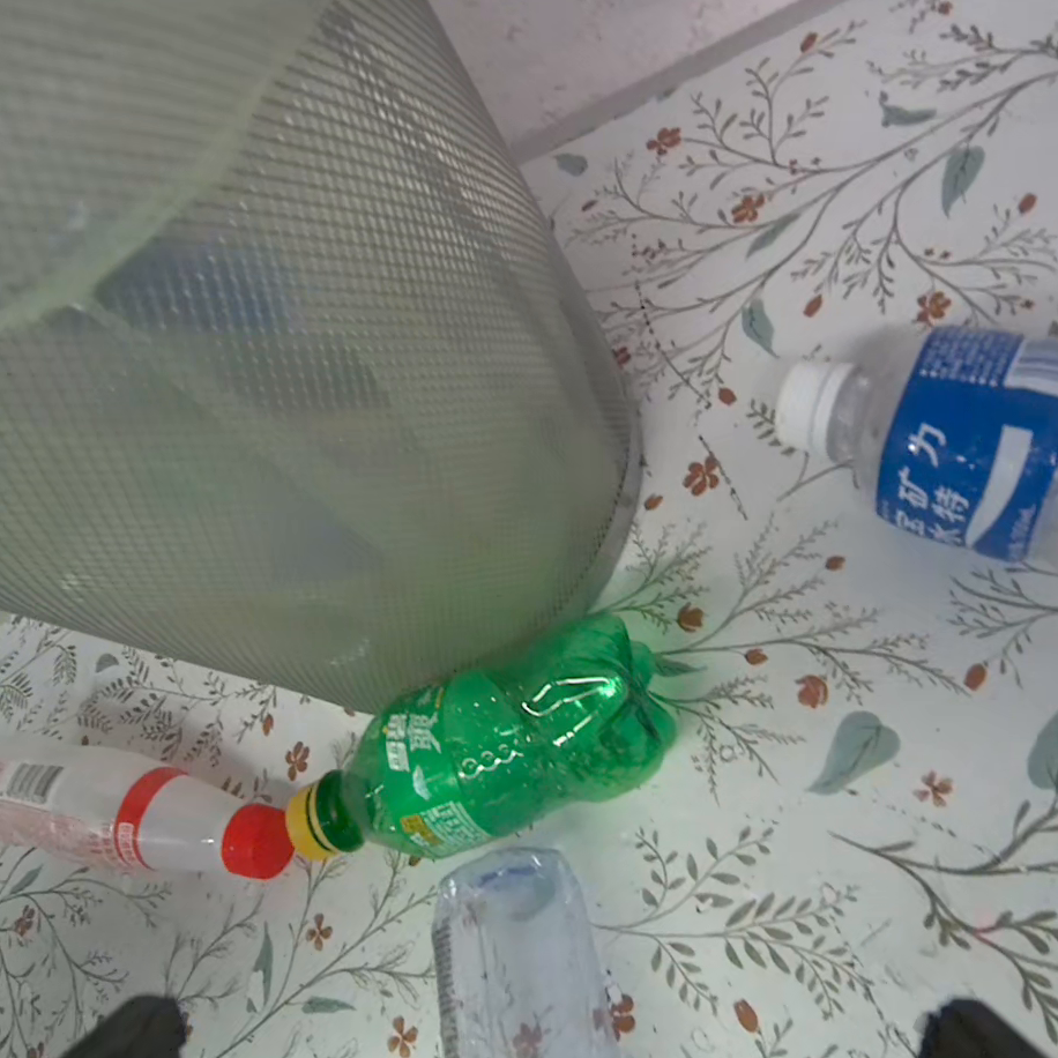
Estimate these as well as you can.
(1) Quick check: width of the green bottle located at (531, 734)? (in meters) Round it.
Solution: Roughly 0.06 meters.
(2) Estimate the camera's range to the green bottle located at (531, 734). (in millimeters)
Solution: Maybe 275 millimeters.
